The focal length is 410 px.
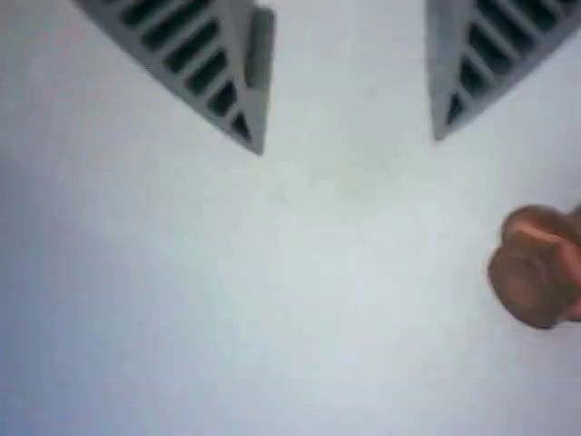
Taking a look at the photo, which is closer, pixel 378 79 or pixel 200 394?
pixel 378 79

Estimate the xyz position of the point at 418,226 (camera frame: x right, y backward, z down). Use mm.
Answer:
(57, -172, 6)

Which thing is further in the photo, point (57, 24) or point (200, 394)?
point (200, 394)

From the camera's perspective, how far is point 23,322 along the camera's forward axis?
201 millimetres

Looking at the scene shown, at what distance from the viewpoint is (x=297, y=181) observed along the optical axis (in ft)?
0.55

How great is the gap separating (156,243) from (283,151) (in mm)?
70

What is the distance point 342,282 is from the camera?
18.6 centimetres

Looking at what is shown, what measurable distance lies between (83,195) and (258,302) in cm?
8.9

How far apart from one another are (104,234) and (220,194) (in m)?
0.06

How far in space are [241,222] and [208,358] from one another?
78 millimetres

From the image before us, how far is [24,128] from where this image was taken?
162 mm

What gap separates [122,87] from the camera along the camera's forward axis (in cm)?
15.4

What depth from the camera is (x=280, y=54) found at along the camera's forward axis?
147 mm

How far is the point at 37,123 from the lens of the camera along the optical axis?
0.527ft

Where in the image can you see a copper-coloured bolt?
(539,278)

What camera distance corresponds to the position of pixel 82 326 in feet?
0.66

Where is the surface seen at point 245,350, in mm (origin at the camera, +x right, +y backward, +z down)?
(-17, -204, 68)
